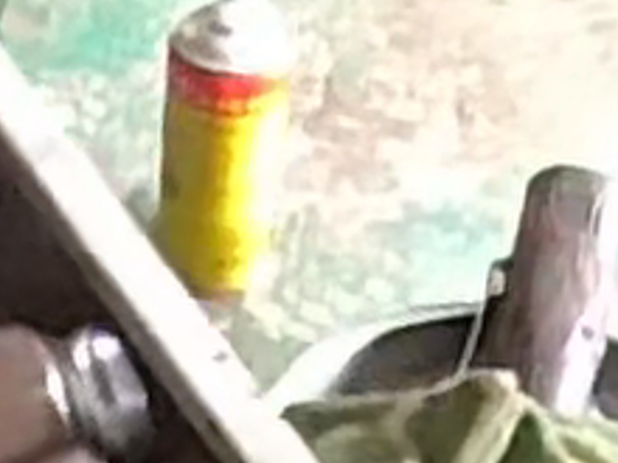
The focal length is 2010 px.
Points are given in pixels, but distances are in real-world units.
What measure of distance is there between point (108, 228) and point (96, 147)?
2.378ft

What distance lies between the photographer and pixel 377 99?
1226 mm

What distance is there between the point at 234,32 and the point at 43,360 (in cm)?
57.9

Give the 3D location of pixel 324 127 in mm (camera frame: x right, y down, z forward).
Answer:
(9, -61, 1198)

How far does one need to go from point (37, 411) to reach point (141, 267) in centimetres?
4.0

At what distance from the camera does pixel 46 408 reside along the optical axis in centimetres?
42.7

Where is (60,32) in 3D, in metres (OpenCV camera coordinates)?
(-0.153, -0.122, 1.236)

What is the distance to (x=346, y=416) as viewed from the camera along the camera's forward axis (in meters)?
0.901

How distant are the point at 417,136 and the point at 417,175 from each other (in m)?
0.035

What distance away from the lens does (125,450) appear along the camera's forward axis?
0.437 metres

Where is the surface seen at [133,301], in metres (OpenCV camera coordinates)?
(-0.038, 0.015, 0.433)

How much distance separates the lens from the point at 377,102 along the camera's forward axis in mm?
1226

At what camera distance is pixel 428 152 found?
1198 mm

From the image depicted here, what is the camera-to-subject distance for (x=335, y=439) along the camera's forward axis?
891mm

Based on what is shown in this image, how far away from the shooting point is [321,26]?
49.96 inches

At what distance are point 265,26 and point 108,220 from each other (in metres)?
0.560

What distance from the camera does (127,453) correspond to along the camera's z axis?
1.433 feet

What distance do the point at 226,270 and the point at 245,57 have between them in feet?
0.413
